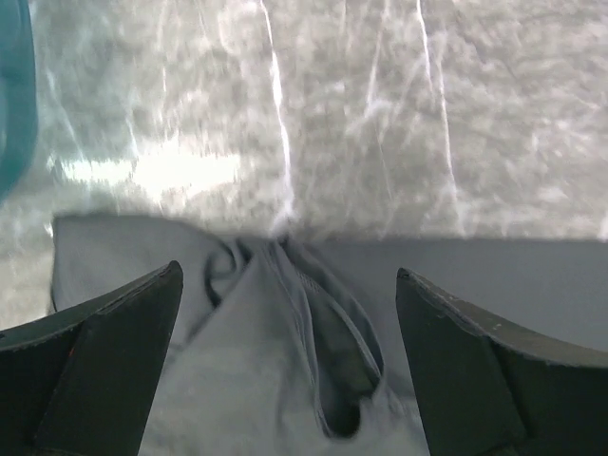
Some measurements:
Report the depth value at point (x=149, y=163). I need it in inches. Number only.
8.9
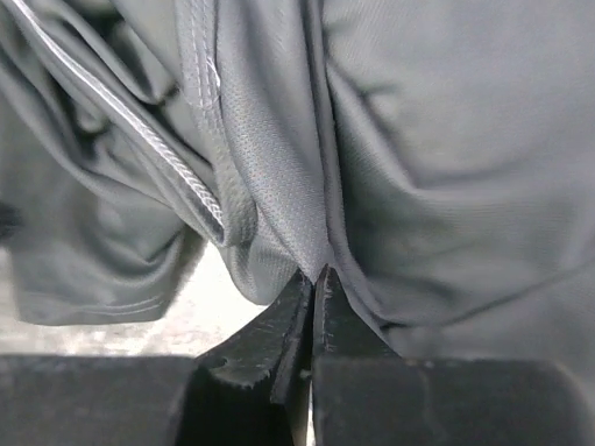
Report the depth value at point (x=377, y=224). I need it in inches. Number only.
6.7
